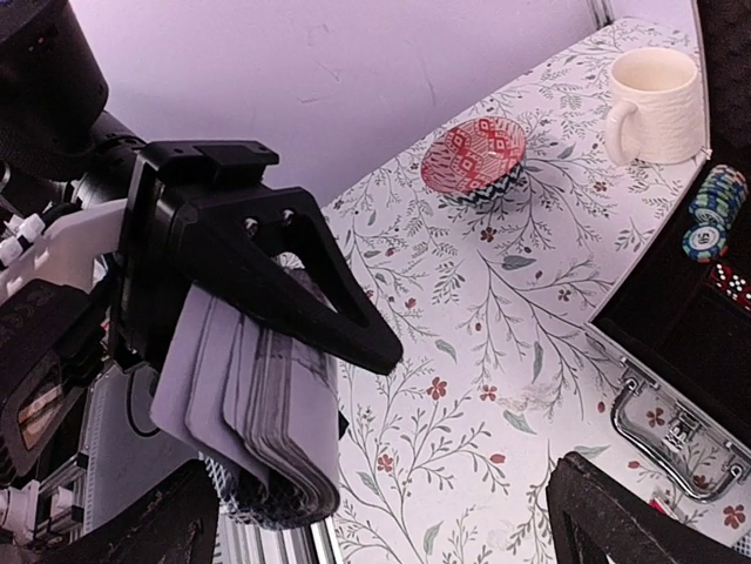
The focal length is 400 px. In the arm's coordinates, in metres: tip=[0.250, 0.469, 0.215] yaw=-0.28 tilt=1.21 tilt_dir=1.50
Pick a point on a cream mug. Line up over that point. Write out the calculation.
Cream mug: at (655, 118)
Going straight down, the gripper lands at: (531, 523)
Gap right in the picture ≈ 0.212 m
Gap up in the picture ≈ 0.267 m
Picture right, in the arm's axes = (cos(yaw), sin(yaw)) = (cos(-0.28), sin(-0.28)) = (0.961, -0.276)
Picture up, in the arm's axes = (-sin(yaw), cos(yaw)) = (0.276, 0.961)
Move = gap right · picture right + gap up · picture up = 0.212 · (0.961, -0.276) + 0.267 · (0.276, 0.961) = (0.277, 0.198) m
New position = tip + move = (0.250, 0.469) + (0.277, 0.198) = (0.527, 0.667) m
Distance to move = √(0.277² + 0.198²) = 0.340 m
Already lined up (within 0.02 m)? 0.340 ≥ 0.02, so no
